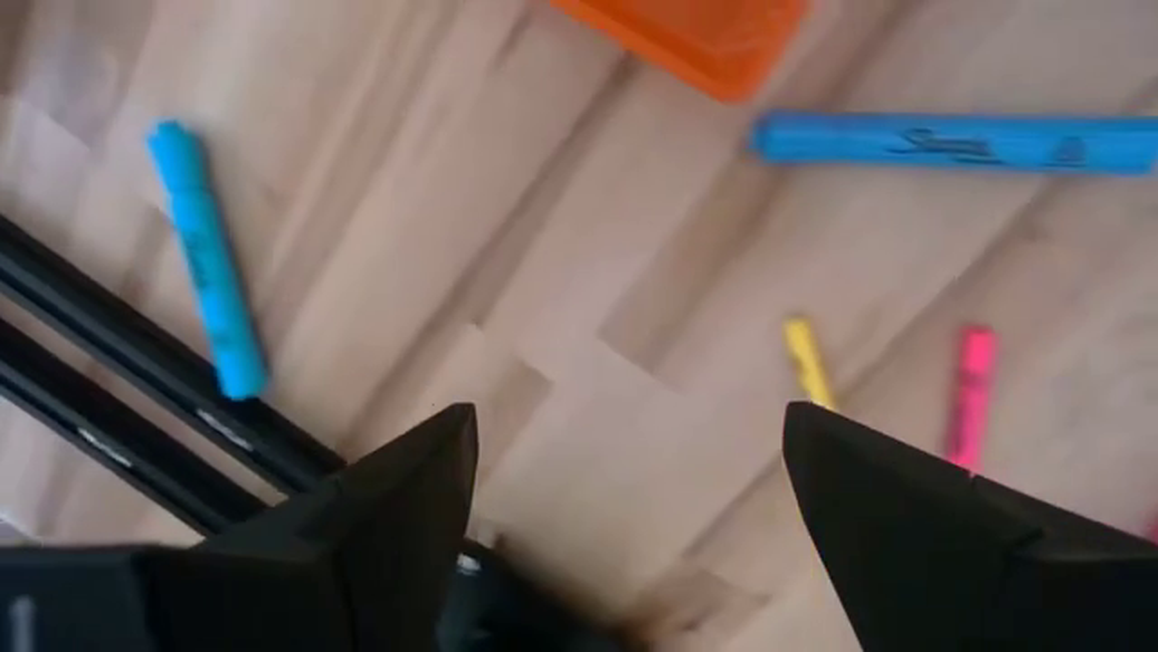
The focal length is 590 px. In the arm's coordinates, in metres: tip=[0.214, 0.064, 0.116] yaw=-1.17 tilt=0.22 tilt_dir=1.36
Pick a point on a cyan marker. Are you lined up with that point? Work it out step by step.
Cyan marker: at (203, 259)
Spot straight below the gripper: (669, 308)
Error right in the picture ≈ -0.198 m
Error up in the picture ≈ 0.020 m
Picture right, in the arm's axes = (cos(yaw), sin(yaw)) = (cos(-1.17), sin(-1.17)) = (0.390, -0.921)
Picture up, in the arm's axes = (-sin(yaw), cos(yaw)) = (0.921, 0.390)
Move = error right × picture right + error up × picture up = -0.198 × (0.390, -0.921) + 0.020 × (0.921, 0.390) = (-0.059, 0.190) m
New position = tip + move = (0.214, 0.064) + (-0.059, 0.190) = (0.155, 0.254) m
Distance to move = √((-0.059)² + 0.190²) = 0.199 m
Lined up (within 0.02 m)? 0.199 ≥ 0.02, so no
